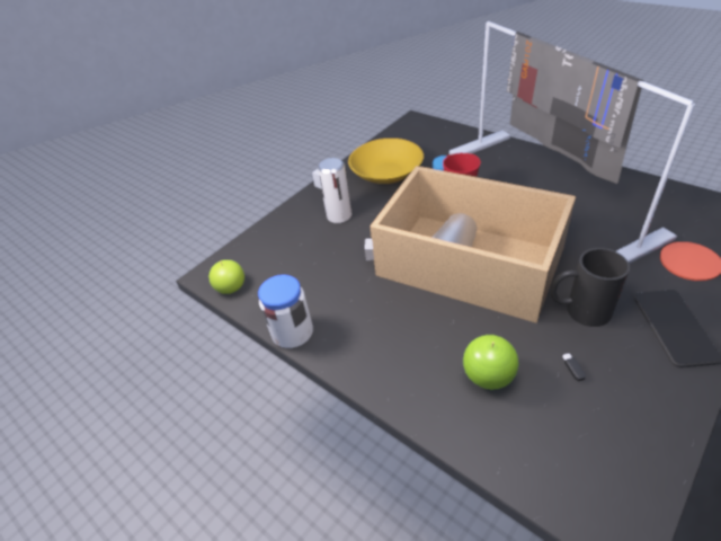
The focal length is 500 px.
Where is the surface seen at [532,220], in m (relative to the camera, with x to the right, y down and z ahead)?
(0.320, -0.093, 0.933)

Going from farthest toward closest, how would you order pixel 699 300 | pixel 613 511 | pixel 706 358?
pixel 699 300
pixel 706 358
pixel 613 511

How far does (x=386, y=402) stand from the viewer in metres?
0.755

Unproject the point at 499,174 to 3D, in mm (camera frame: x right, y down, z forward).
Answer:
(319, -221, 1148)

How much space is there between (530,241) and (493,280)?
20.2 cm

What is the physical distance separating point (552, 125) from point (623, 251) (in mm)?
286

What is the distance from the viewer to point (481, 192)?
0.946 metres

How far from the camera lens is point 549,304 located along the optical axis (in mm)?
858

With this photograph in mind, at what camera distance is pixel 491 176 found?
3.756ft

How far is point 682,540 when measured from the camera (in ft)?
3.183

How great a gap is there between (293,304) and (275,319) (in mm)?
38

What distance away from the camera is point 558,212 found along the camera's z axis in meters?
0.896

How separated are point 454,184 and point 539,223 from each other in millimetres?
174

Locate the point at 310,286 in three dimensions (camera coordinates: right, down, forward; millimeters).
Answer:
(-95, 31, 951)

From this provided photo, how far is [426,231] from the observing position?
102.6cm

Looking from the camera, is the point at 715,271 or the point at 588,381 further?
the point at 715,271

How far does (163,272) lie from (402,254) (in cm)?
184.2

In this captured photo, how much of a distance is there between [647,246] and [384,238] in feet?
1.590

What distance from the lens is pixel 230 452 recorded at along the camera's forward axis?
67.01 inches

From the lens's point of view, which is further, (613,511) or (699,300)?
(699,300)

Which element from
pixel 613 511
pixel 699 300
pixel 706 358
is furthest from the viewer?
pixel 699 300

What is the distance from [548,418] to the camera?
0.710 meters

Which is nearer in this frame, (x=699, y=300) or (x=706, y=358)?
(x=706, y=358)
